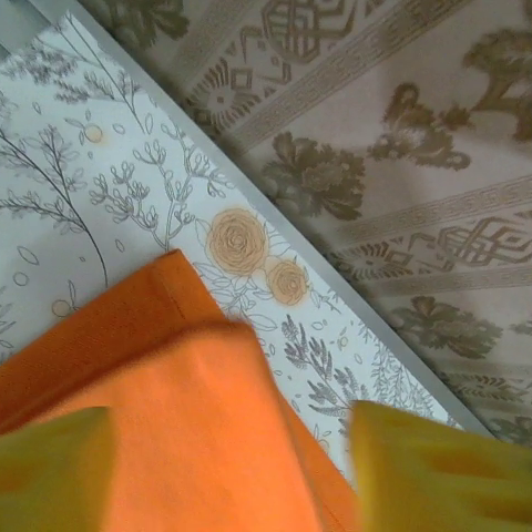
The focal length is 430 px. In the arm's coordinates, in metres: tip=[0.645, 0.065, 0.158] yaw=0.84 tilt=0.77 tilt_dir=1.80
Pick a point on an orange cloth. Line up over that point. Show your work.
Orange cloth: at (163, 299)
Spot straight below the gripper: (101, 378)
Gap right in the picture ~ 0.032 m
Gap up in the picture ~ 0.037 m
Picture right, in the arm's axes = (cos(yaw), sin(yaw)) = (cos(0.84), sin(0.84)) = (0.667, 0.745)
Picture up, in the arm's axes = (-sin(yaw), cos(yaw)) = (-0.745, 0.667)
Move = gap right * picture right + gap up * picture up = 0.032 * (0.667, 0.745) + 0.037 * (-0.745, 0.667) = (-0.006, 0.049) m
Goal = tip + move = (0.645, 0.065) + (-0.006, 0.049) = (0.639, 0.114) m
Distance to move = sqrt((-0.006)**2 + 0.049**2) = 0.049 m
Lined up before moving (within 0.02 m)? 0.049 >= 0.02, so no
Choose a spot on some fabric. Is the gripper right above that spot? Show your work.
Fabric: at (401, 126)
Spot straight below the gripper: (101, 378)
Gap right in the picture ~ 0.110 m
Gap up in the picture ~ 0.109 m
Picture right, in the arm's axes = (cos(yaw), sin(yaw)) = (cos(0.84), sin(0.84)) = (0.667, 0.745)
Picture up, in the arm's axes = (-sin(yaw), cos(yaw)) = (-0.745, 0.667)
Move = gap right * picture right + gap up * picture up = 0.110 * (0.667, 0.745) + 0.109 * (-0.745, 0.667) = (-0.008, 0.155) m
Goal = tip + move = (0.645, 0.065) + (-0.008, 0.155) = (0.637, 0.220) m
Distance to move = sqrt((-0.008)**2 + 0.155**2) = 0.155 m
Lined up (within 0.02 m)? 0.155 >= 0.02, so no
